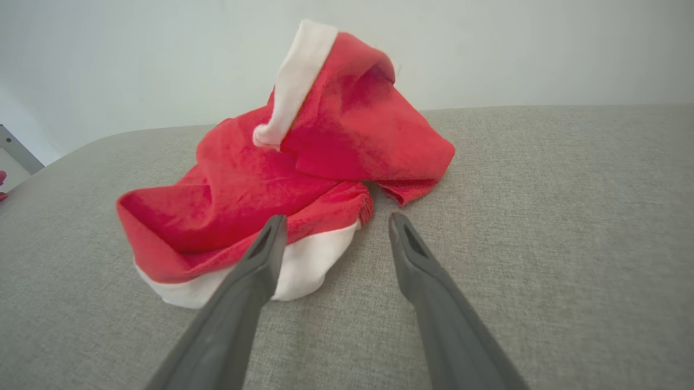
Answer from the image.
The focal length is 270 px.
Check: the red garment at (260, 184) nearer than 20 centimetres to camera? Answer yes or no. yes
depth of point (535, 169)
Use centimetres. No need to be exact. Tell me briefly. The distance between the lens and point (535, 169) is 18 centimetres.
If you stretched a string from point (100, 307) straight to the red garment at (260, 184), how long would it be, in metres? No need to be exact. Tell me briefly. The vector from point (100, 307) to the red garment at (260, 184) has a length of 0.12 metres.
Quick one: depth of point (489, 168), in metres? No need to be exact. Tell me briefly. Point (489, 168) lies at roughly 0.19 metres from the camera.
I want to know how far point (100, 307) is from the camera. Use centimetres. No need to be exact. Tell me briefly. Along the camera's viewing axis, point (100, 307) is 15 centimetres out.
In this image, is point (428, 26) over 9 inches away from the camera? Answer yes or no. yes
